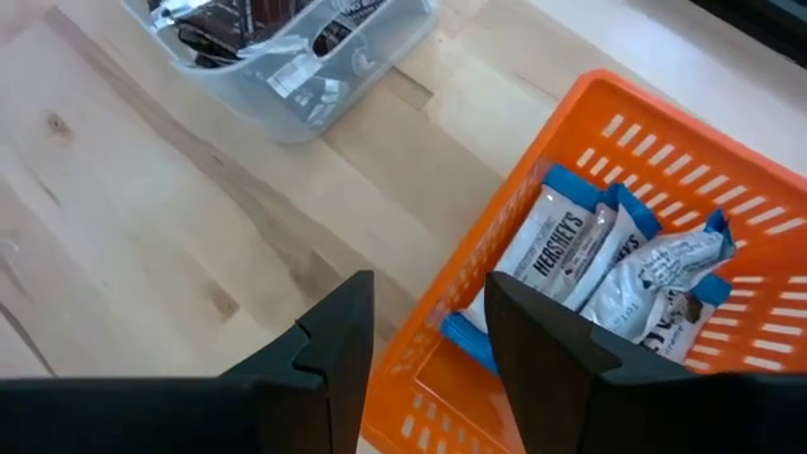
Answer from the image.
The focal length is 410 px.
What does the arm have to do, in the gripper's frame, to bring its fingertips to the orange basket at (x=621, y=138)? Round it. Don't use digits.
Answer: three inches to the right, then one inch up, then three inches forward
